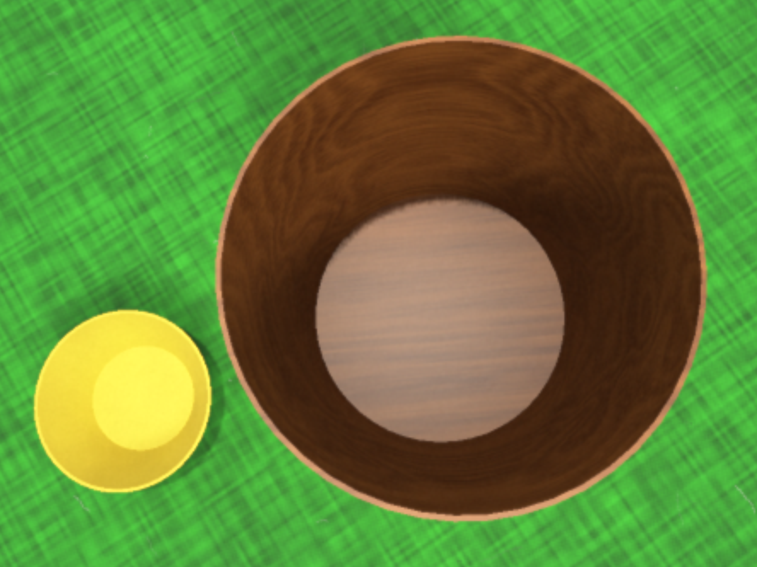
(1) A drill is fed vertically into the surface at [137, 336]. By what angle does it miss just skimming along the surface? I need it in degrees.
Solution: 29
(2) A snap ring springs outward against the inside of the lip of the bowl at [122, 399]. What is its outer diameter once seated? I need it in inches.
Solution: 3.1
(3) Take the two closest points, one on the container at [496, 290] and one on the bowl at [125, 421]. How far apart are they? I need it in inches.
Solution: 1.8
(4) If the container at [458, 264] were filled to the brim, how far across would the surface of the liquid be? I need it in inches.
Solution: 5.0
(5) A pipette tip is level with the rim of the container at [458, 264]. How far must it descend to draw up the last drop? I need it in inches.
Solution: 6.7
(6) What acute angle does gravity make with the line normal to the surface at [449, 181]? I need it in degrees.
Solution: 89
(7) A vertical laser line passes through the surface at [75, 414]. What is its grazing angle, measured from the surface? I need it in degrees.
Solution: 29
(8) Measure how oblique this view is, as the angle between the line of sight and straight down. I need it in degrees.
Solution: 7
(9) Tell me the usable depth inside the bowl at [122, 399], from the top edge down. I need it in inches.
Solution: 1.0
